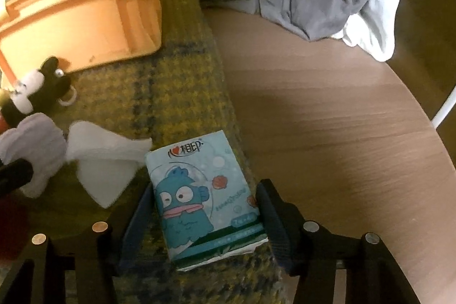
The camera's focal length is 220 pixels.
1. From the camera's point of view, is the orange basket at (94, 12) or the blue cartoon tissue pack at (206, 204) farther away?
orange basket
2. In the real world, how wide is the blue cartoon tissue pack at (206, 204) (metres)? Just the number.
0.048
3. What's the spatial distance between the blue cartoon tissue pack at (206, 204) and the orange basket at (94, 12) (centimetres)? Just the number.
24.6
